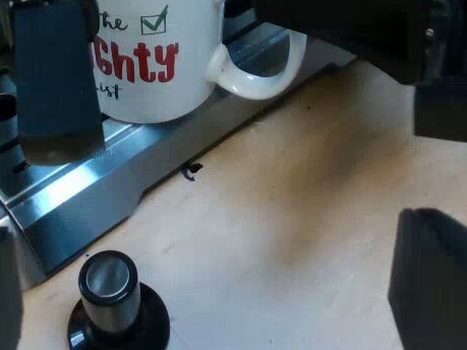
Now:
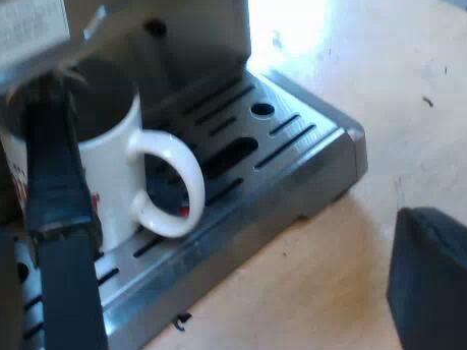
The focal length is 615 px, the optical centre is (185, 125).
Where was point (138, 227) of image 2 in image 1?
hidden
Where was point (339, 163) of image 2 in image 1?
hidden
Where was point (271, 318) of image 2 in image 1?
[290, 172]
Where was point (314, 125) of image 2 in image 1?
out of view
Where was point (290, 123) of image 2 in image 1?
out of view
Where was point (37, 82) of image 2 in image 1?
out of view
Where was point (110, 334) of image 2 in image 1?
[110, 172]
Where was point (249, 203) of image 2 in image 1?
[273, 44]
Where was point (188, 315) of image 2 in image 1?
[199, 166]
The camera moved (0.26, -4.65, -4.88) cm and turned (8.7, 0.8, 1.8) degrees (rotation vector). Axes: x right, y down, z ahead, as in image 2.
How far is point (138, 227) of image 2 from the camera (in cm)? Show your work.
In image 1: hidden, so can't triangulate
Estimated depth ≈ 39.7 cm
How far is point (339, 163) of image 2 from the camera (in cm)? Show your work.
In image 1: hidden, so can't triangulate
Estimated depth ≈ 45.7 cm
